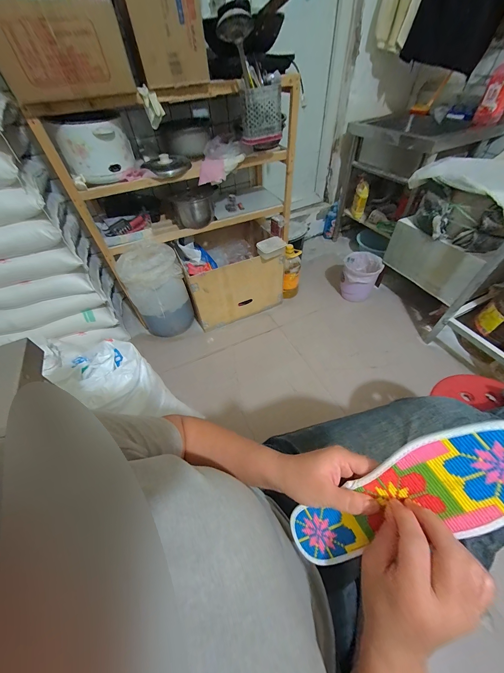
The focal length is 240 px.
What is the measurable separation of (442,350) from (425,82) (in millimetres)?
1576

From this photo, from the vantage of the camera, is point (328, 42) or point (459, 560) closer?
point (459, 560)

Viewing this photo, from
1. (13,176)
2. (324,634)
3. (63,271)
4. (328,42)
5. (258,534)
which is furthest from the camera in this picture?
(328,42)

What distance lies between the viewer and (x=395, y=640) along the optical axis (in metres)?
0.186

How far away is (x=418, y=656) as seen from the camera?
7.20 inches

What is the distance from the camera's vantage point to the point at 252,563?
0.209m

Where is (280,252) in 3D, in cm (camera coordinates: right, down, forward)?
(14.6, -43.2, 124.4)

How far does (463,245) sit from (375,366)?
0.662m

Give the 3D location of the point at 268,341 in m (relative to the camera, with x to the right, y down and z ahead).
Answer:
(0.093, 0.030, 1.357)

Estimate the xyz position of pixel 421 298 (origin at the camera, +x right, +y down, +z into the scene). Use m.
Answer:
(1.024, -0.227, 1.452)

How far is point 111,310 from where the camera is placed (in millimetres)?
1308

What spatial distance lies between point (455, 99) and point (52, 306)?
2.405m

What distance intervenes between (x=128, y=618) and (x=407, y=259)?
1631 mm

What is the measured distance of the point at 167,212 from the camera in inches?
48.45

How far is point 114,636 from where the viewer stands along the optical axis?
16.3 centimetres

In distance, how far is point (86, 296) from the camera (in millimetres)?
1164

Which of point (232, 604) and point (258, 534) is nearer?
point (232, 604)

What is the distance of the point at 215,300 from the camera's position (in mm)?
1311

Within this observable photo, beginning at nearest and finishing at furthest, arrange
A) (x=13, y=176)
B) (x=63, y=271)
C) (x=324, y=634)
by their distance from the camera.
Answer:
1. (x=324, y=634)
2. (x=13, y=176)
3. (x=63, y=271)

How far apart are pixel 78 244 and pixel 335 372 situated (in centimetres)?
146.4

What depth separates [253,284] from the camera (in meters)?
1.332

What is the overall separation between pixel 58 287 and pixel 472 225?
187.8cm

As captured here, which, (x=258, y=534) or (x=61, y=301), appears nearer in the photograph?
(x=258, y=534)
